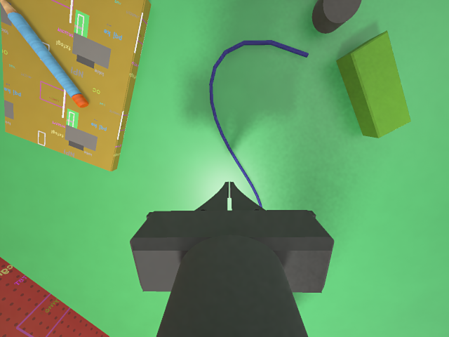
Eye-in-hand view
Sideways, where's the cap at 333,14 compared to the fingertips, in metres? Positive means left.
-0.094
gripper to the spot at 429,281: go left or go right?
right
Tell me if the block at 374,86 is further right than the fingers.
yep
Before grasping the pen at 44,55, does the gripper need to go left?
yep
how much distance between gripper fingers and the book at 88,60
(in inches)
8.0
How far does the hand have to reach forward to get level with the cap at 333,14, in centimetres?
2.7
